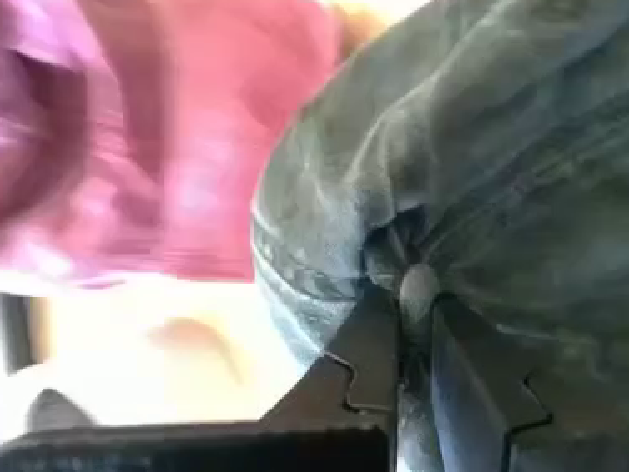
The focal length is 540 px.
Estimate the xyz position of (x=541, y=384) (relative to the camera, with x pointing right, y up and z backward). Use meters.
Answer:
(0.029, -0.019, -0.066)

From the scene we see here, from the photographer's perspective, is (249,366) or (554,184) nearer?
(554,184)

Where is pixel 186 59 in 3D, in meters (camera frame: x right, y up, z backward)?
(-0.055, 0.077, -0.241)

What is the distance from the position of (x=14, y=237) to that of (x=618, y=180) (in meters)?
0.28

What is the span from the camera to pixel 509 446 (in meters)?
0.06

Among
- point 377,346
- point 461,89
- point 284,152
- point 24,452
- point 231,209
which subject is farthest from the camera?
point 231,209

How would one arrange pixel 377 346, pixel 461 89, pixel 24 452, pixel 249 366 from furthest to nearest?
pixel 249 366
pixel 461 89
pixel 377 346
pixel 24 452

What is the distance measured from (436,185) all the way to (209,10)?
0.594 feet

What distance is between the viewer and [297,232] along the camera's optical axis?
0.402 ft

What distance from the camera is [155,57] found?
243 millimetres

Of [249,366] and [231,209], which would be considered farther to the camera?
[249,366]

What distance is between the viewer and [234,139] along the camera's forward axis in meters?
0.23

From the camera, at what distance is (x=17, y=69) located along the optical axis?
10.33 inches

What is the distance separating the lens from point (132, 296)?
0.34 metres

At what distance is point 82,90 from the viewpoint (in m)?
0.27

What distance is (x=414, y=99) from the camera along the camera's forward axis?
0.360 feet

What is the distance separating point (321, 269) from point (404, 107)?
39 mm

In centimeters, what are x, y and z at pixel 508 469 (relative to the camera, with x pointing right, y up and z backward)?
(2.3, -2.8, -6.3)

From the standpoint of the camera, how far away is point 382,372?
0.07 metres

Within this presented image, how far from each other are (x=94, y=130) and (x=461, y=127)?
0.676 ft

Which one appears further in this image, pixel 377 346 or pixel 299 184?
pixel 299 184

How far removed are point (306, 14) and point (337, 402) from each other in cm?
21.2

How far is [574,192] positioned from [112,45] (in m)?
0.20
